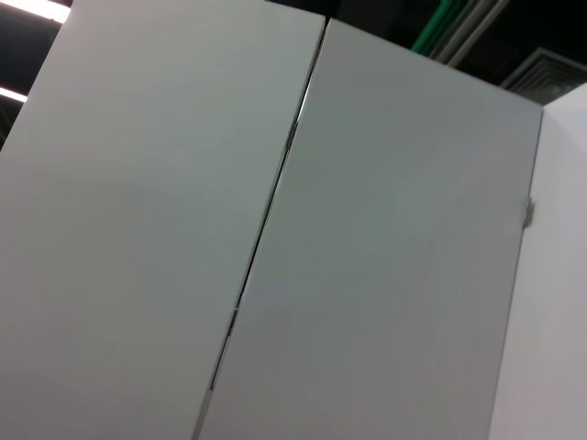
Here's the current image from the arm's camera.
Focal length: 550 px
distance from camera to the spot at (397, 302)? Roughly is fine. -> 823 mm.
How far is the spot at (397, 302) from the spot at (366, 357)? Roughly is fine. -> 93 mm.
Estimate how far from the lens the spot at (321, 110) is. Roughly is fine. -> 869 mm.
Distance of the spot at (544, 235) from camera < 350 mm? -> No.
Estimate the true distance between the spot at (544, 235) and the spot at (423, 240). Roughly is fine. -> 180 mm.
